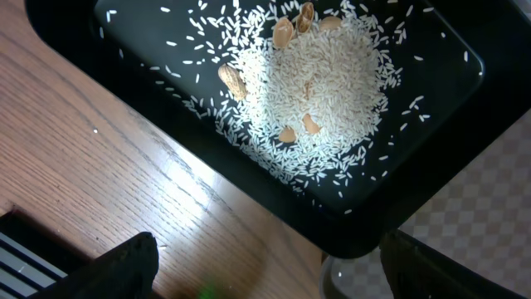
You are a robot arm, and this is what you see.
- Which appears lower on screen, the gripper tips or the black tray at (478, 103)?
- The gripper tips are lower in the 2D image.
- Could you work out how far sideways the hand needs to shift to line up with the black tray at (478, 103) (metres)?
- Something like 0.155 m to the right.
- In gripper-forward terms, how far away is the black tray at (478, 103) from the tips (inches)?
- 4.7 in along the approach axis.
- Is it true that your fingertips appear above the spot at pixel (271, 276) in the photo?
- Yes.
